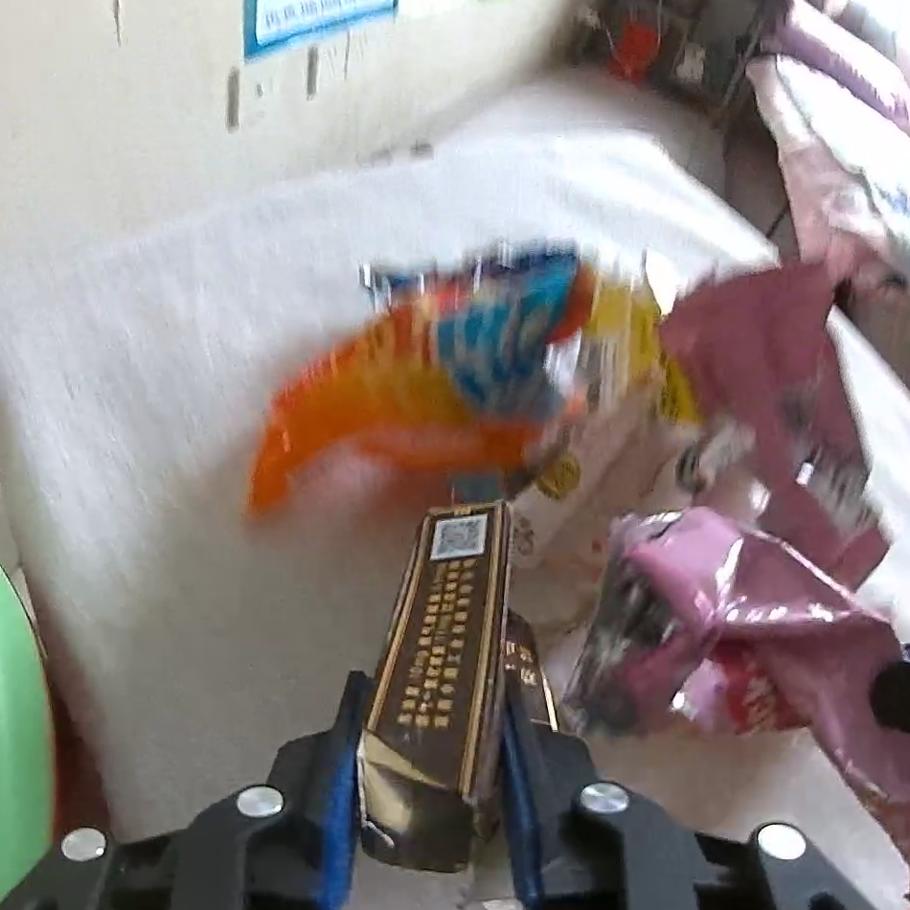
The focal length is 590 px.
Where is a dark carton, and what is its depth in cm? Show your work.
Location: (439, 667)
Edges: (375, 680), (503, 691)
Apparent size = sqrt((503 - 375)**2 + (691 - 680)**2) = 128 px
Real size ~ 2.3 cm
Distance from the camera = focal length * real size / apparent size = 590 * 2.3 / 128 = 10.6 cm
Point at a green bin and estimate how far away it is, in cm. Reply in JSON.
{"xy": [13, 667], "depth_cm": 14.6}
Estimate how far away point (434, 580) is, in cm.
12.5
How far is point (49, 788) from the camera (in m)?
0.139
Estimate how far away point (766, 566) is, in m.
0.118
